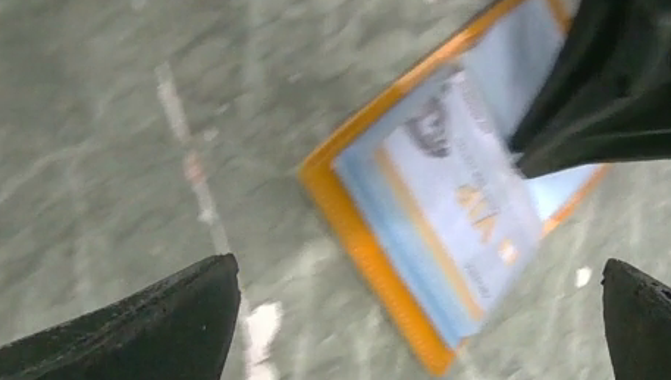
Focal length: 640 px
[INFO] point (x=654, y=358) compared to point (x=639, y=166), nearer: point (x=654, y=358)
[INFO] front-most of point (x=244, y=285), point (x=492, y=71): point (x=244, y=285)
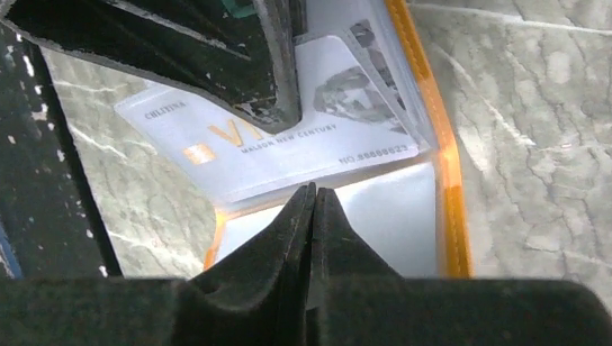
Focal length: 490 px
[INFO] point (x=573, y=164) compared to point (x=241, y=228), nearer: point (x=573, y=164)
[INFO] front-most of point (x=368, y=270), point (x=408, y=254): point (x=368, y=270)
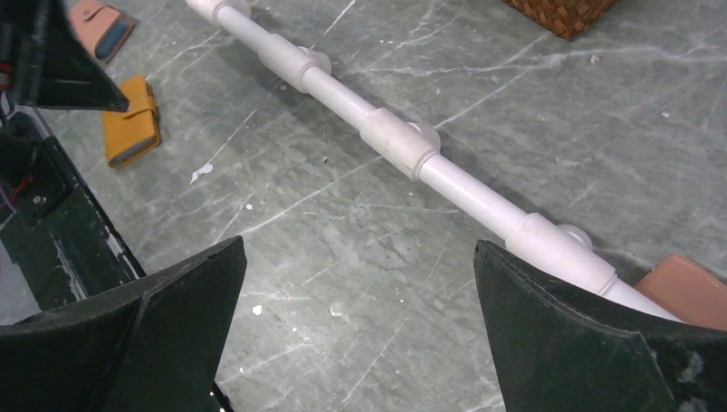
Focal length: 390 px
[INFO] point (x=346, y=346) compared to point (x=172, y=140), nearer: point (x=346, y=346)
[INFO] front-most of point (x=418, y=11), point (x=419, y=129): point (x=419, y=129)
